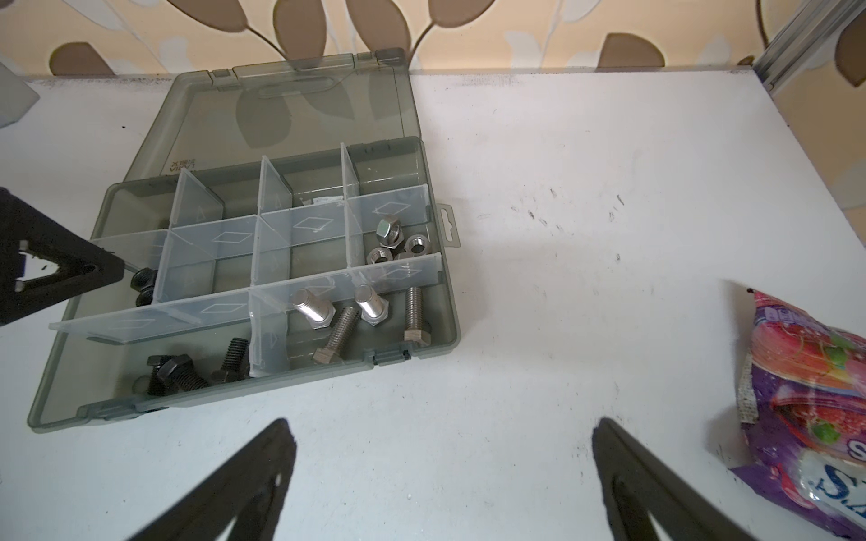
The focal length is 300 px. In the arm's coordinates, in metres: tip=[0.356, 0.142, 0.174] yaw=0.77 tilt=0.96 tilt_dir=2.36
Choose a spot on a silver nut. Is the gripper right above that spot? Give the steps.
Silver nut: at (389, 231)
Where the gripper would land: (446, 442)
Error right in the image ~ -0.051 m
Error up in the image ~ 0.158 m
Image right, in the arm's axes = (cos(yaw), sin(yaw)) = (cos(0.77), sin(0.77)) = (0.718, 0.696)
Image up, in the arm's axes = (-sin(yaw), cos(yaw)) = (-0.696, 0.718)
Move = error right * image right + error up * image up = -0.051 * (0.718, 0.696) + 0.158 * (-0.696, 0.718) = (-0.147, 0.078) m
Goal = tip + move = (0.356, 0.142) + (-0.147, 0.078) = (0.209, 0.220) m
Distance to move = sqrt((-0.147)**2 + 0.078**2) = 0.166 m
Lined up (within 0.02 m)? 0.166 >= 0.02, so no
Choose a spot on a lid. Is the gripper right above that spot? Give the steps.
Lid: at (278, 109)
Where the gripper would land: (446, 442)
Error right in the image ~ -0.219 m
Error up in the image ~ 0.357 m
Image right, in the arm's axes = (cos(yaw), sin(yaw)) = (cos(0.77), sin(0.77)) = (0.718, 0.696)
Image up, in the arm's axes = (-sin(yaw), cos(yaw)) = (-0.696, 0.718)
Move = error right * image right + error up * image up = -0.219 * (0.718, 0.696) + 0.357 * (-0.696, 0.718) = (-0.406, 0.104) m
Goal = tip + move = (0.356, 0.142) + (-0.406, 0.104) = (-0.050, 0.246) m
Distance to move = sqrt((-0.406)**2 + 0.104**2) = 0.419 m
Lined up (within 0.02 m)? 0.419 >= 0.02, so no
